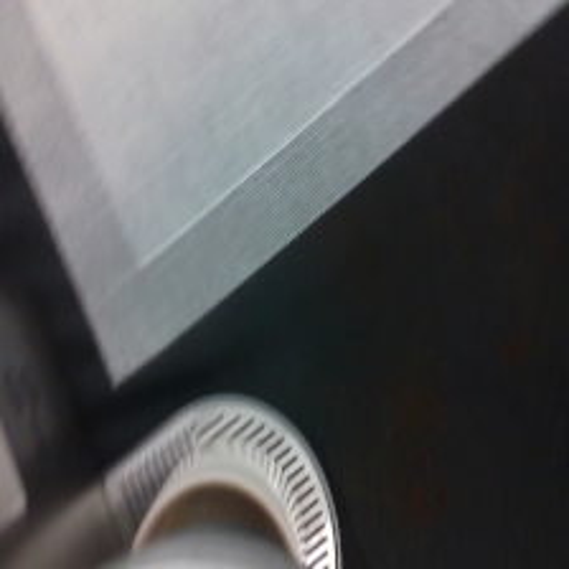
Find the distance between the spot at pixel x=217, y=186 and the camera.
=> 0.443 metres
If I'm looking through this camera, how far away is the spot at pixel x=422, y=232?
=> 0.447 metres
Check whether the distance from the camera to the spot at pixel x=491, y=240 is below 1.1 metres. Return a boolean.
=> true
